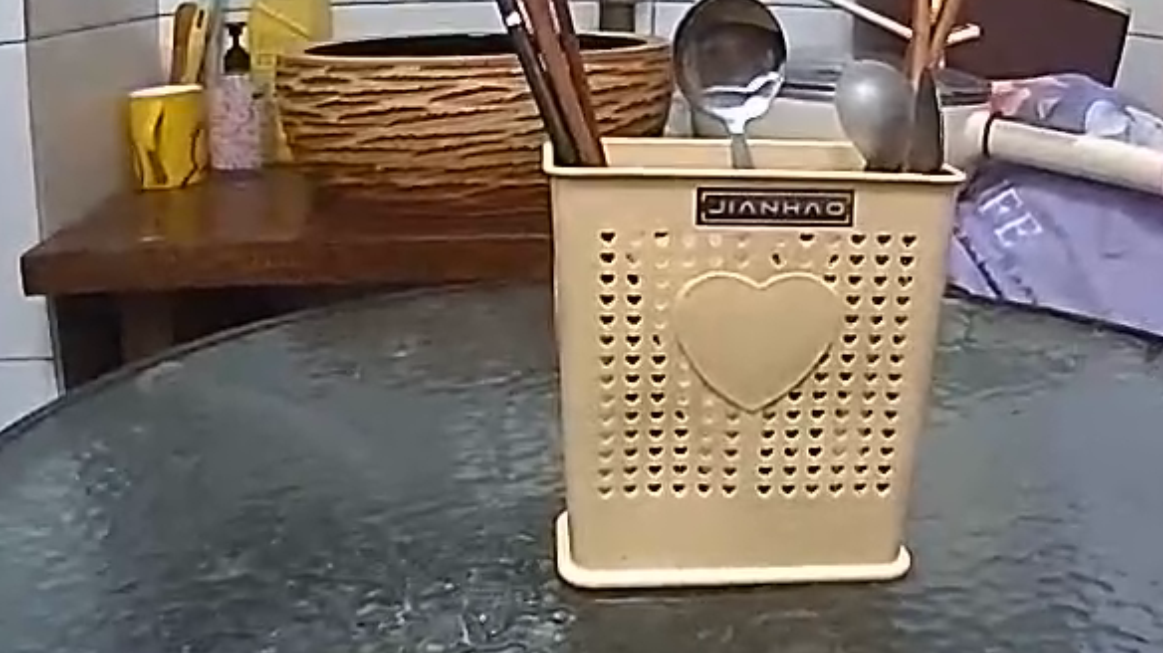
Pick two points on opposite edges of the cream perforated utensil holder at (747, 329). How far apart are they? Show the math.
Physical span ≈ 13.1 cm
Edges: (560, 363), (930, 363)
Apparent span = 930 − 560 = 370 px
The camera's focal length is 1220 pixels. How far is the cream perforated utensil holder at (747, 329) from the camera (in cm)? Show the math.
Depth = focal length × physical span / apparent span = 1220 × 13.1 / 370 = 43.2 cm
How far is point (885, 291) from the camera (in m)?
0.414
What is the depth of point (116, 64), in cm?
119.3
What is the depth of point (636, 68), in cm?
105.7
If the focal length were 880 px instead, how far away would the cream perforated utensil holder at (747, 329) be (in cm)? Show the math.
Depth = focal length × physical span / apparent span = 880 × 13.1 / 370 = 31.2 cm
